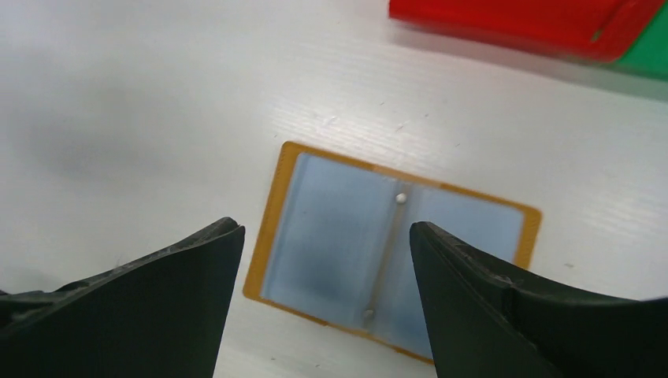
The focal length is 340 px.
**Approach-axis distance from fingertips to the card holder near (x=395, y=252), please. Answer in cm. Round it.**
About 2 cm

**Before grasping the card holder near (x=395, y=252), does the gripper need to go left? Reply YES or NO.**
NO

